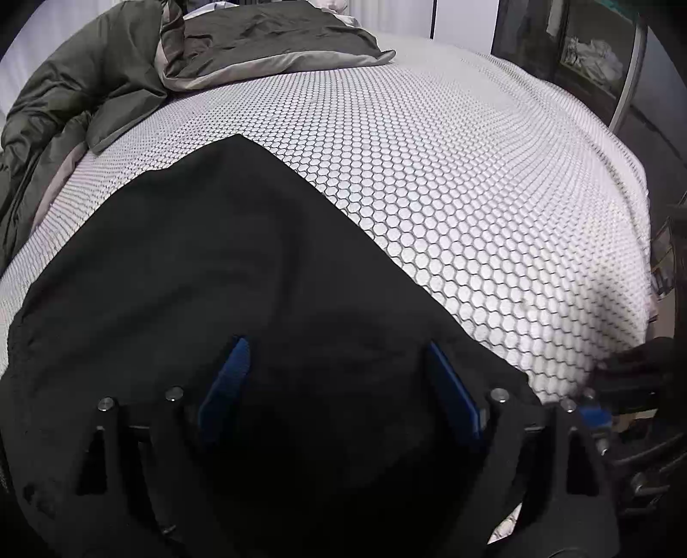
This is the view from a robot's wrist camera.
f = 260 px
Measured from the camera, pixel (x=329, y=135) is 10.1 inches away.
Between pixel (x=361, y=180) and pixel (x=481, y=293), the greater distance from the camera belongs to pixel (x=361, y=180).
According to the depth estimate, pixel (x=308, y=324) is 5.6 inches from the camera.
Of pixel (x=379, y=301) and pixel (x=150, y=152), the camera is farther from pixel (x=150, y=152).
